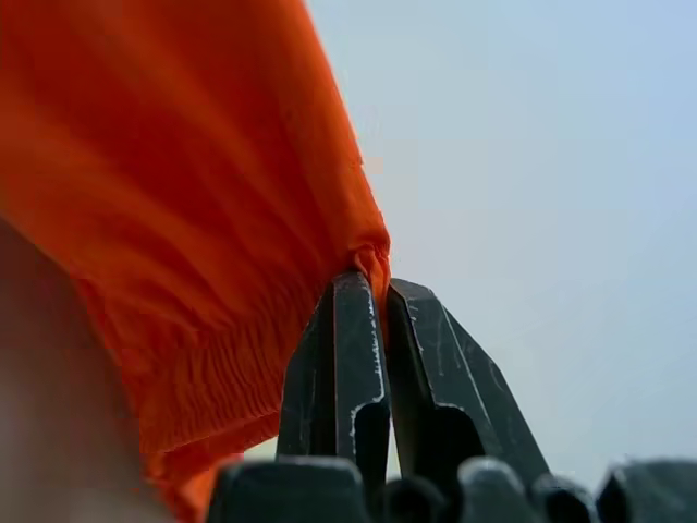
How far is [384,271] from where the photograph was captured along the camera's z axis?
3.36 inches

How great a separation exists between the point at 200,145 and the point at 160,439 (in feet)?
0.302

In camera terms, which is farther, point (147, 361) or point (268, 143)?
point (147, 361)

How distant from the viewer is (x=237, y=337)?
0.119 meters

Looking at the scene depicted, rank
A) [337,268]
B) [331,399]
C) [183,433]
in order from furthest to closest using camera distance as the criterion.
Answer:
[183,433]
[337,268]
[331,399]

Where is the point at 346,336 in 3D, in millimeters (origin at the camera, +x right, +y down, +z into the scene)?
(1, 12, 68)

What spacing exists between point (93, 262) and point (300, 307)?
0.230 feet

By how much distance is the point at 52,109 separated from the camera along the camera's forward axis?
0.121m

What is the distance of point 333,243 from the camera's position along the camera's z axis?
90mm

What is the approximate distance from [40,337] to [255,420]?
97mm

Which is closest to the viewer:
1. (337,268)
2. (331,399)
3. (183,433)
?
(331,399)

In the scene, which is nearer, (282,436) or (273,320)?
(282,436)

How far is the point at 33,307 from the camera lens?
158mm

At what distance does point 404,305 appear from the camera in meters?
0.076

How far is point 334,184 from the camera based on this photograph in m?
0.086

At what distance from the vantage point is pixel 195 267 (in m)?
0.118

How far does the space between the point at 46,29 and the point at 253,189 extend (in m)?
0.078

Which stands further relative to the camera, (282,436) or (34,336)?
(34,336)

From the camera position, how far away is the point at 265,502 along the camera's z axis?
0.047 m

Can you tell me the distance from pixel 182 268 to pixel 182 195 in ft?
0.067

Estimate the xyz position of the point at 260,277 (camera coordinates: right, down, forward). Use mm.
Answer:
(-21, 4, 111)

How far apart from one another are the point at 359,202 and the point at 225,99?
0.042 m

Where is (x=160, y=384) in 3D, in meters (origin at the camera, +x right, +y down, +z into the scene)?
(-0.058, 0.039, 0.135)
